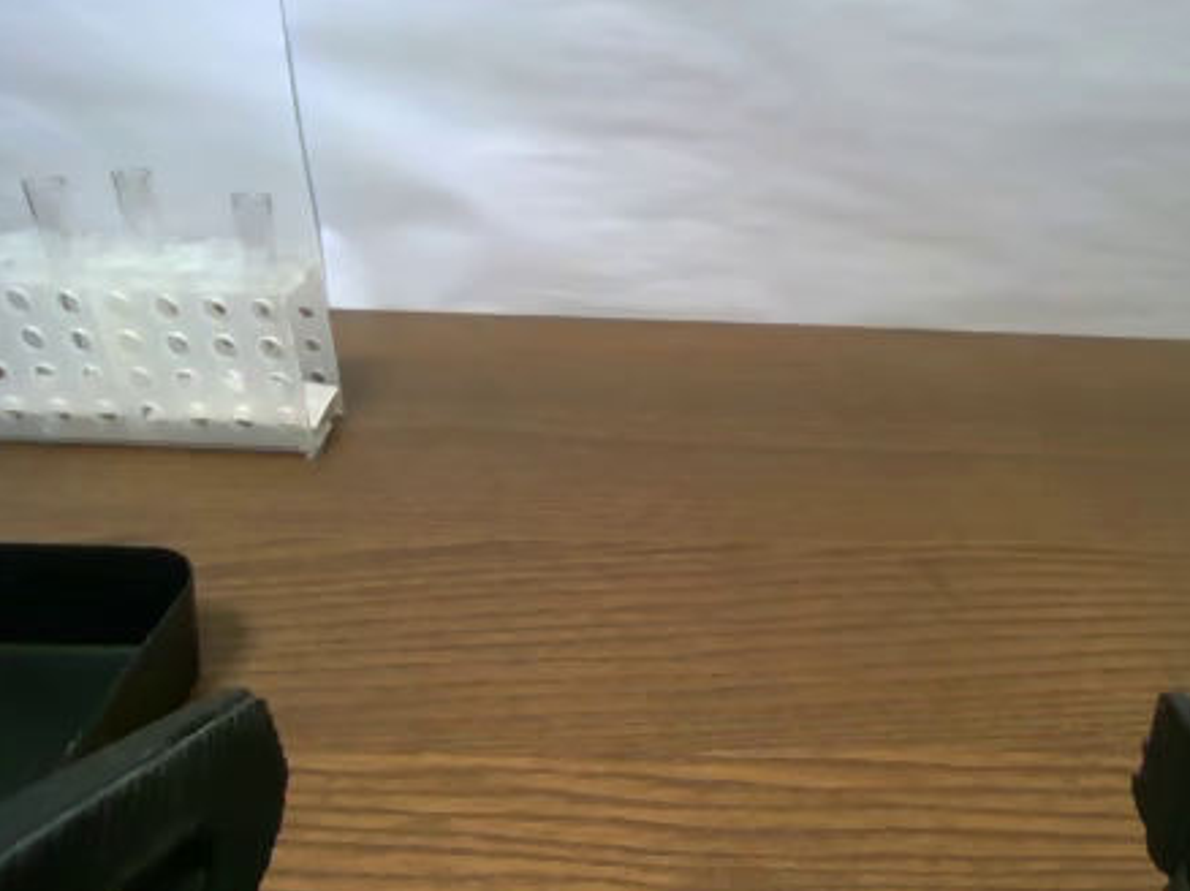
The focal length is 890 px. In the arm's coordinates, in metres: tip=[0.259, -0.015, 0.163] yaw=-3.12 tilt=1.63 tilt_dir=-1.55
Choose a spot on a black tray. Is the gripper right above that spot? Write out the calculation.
Black tray: pixel (20, 645)
Going straight down, the gripper lands: below the image
Gap right in the image ≈ -0.259 m
Gap up in the image ≈ 0.162 m
Image right, in the arm's axes = (cos(yaw), sin(yaw)) = (cos(-3.12), sin(-3.12)) = (-1.000, -0.022)
Image up, in the arm's axes = (-sin(yaw), cos(yaw)) = (0.022, -1.000)
Move = gap right · image right + gap up · image up = -0.259 · (-1.000, -0.022) + 0.162 · (0.022, -1.000) = (0.263, -0.156) m
New position = tip + move = (0.259, -0.015) + (0.263, -0.156) = (0.522, -0.171) m
Length of the move = √(0.263² + (-0.156)²) = 0.306 m
Lined up (within 0.02 m)? 0.306 ≥ 0.02, so no
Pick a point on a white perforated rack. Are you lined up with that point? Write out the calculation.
White perforated rack: pixel (110, 340)
Going straight down, the gripper lands: below the image
Gap right in the image ≈ -0.301 m
Gap up in the image ≈ 0.305 m
Image right, in the arm's axes = (cos(yaw), sin(yaw)) = (cos(-3.12), sin(-3.12)) = (-1.000, -0.022)
Image up, in the arm's axes = (-sin(yaw), cos(yaw)) = (0.022, -1.000)
Move = gap right · image right + gap up · image up = -0.301 · (-1.000, -0.022) + 0.305 · (0.022, -1.000) = (0.308, -0.298) m
New position = tip + move = (0.259, -0.015) + (0.308, -0.298) = (0.567, -0.313) m
Length of the move = √(0.308² + (-0.298)²) = 0.429 m
Lined up (within 0.02 m)? 0.429 ≥ 0.02, so no
